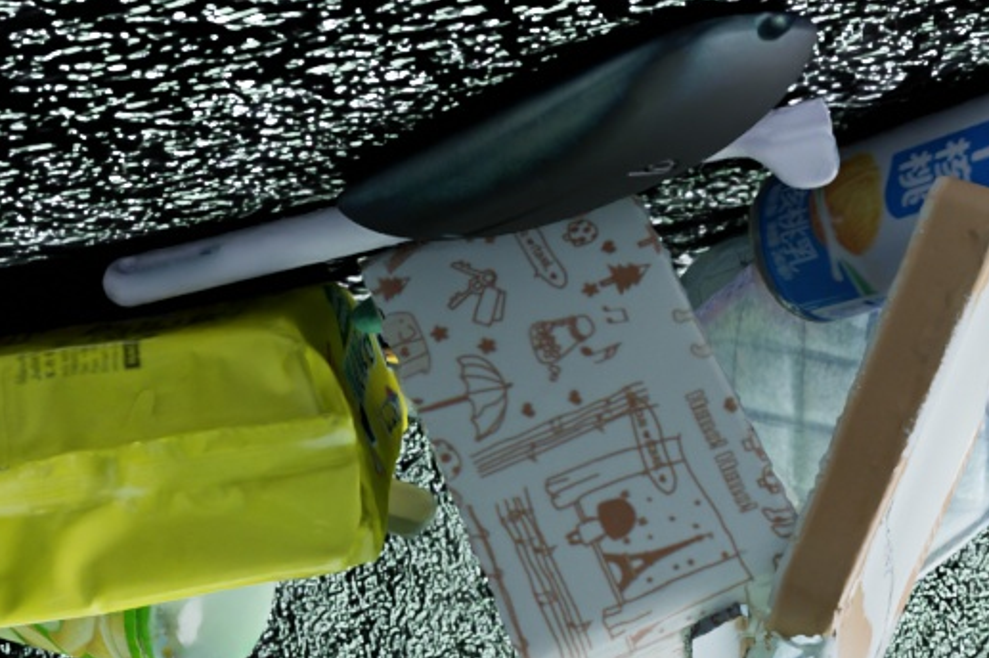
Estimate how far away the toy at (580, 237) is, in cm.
56.1
